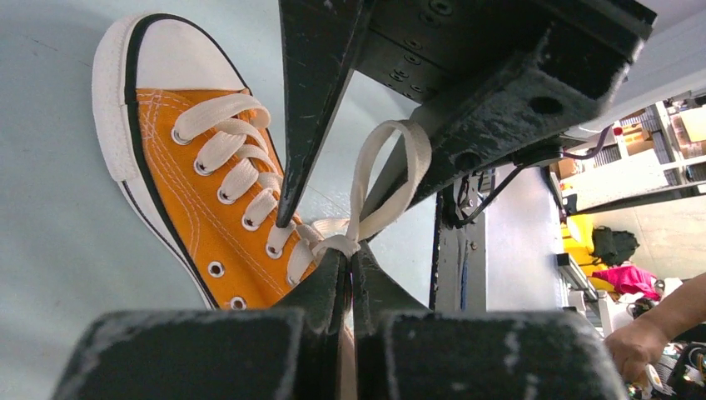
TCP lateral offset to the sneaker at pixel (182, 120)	7.5 centimetres left
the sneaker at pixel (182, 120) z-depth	16.0 centimetres
